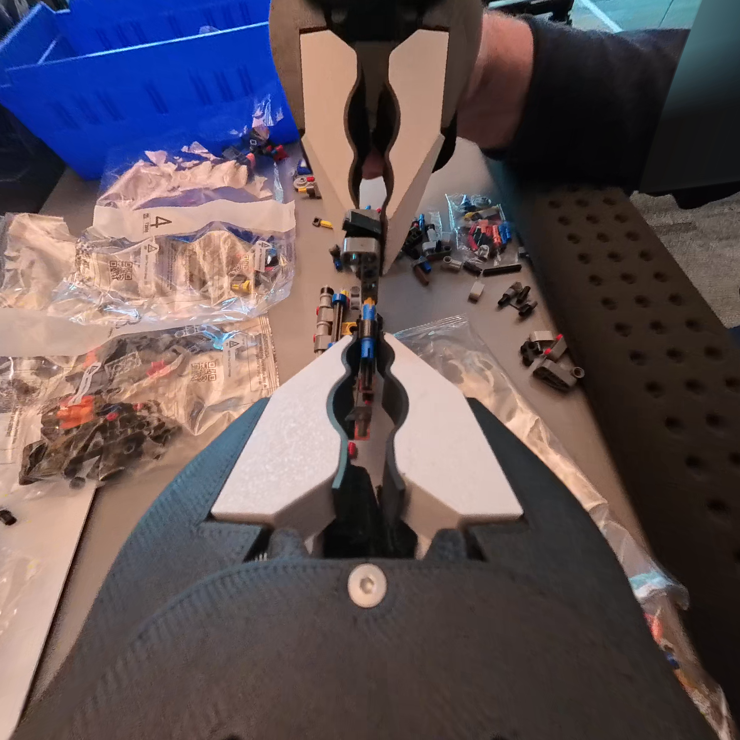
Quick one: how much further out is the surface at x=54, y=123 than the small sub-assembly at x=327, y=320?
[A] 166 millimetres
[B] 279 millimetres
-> A
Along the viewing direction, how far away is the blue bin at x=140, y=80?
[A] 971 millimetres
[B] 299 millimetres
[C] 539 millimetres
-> B
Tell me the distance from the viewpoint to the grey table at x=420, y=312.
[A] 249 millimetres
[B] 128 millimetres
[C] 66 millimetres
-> A
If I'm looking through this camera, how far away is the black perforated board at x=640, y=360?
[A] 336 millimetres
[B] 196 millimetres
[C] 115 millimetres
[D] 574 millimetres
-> B
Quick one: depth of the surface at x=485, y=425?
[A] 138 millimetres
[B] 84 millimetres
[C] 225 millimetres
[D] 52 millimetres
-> B
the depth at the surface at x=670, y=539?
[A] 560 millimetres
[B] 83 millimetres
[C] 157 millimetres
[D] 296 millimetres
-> C
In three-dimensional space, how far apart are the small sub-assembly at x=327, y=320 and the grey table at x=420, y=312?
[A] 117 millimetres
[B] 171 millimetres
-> A
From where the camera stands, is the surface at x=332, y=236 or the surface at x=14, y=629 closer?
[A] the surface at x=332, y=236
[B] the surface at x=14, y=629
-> B
